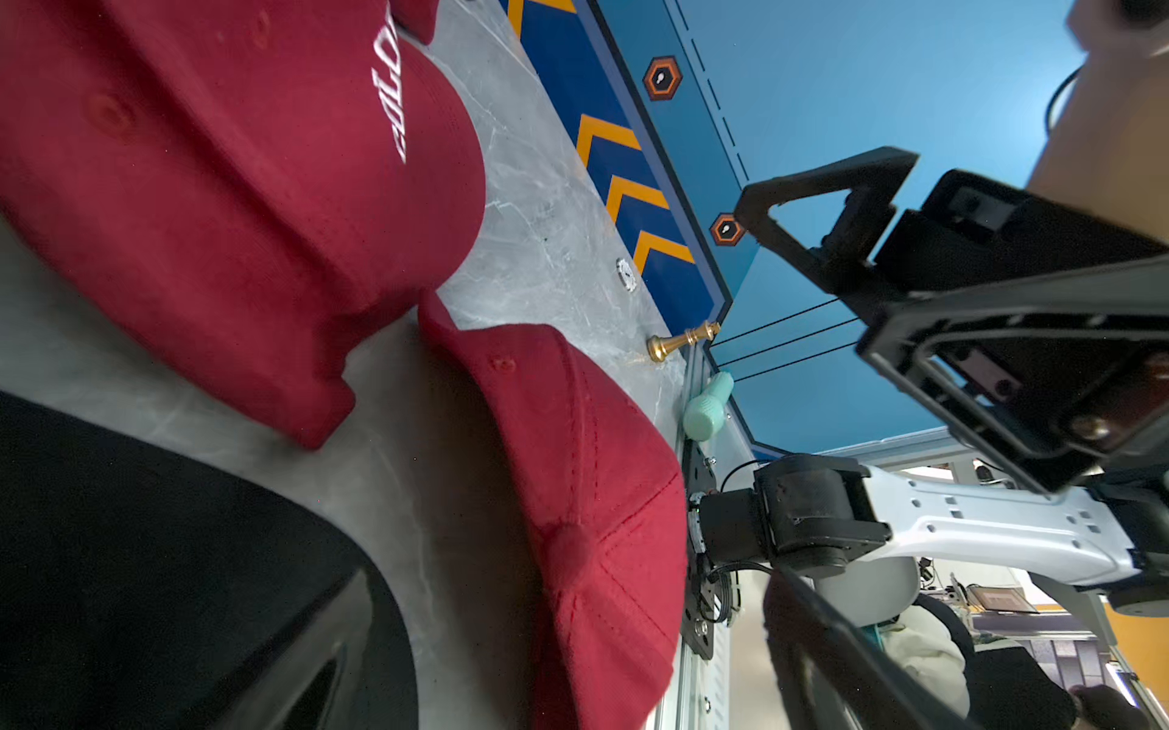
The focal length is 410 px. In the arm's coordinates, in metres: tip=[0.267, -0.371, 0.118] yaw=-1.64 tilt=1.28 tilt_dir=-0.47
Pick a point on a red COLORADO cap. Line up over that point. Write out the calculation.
Red COLORADO cap: at (241, 158)
Going straight down, the gripper lands at: (341, 616)
Gap right in the picture ≈ -0.089 m
Gap up in the picture ≈ 0.072 m
Picture right, in the arm's axes = (cos(yaw), sin(yaw)) = (cos(-1.64), sin(-1.64)) = (-0.069, -0.998)
Picture up, in the arm's axes = (-sin(yaw), cos(yaw)) = (0.998, -0.069)
Move = gap right × picture right + gap up × picture up = -0.089 × (-0.069, -0.998) + 0.072 × (0.998, -0.069) = (0.078, 0.084) m
Goal = tip + move = (0.267, -0.371) + (0.078, 0.084) = (0.345, -0.287) m
Distance to move = √(0.078² + 0.084²) = 0.115 m
Lined up before moving (within 0.02 m)? 0.115 ≥ 0.02, so no
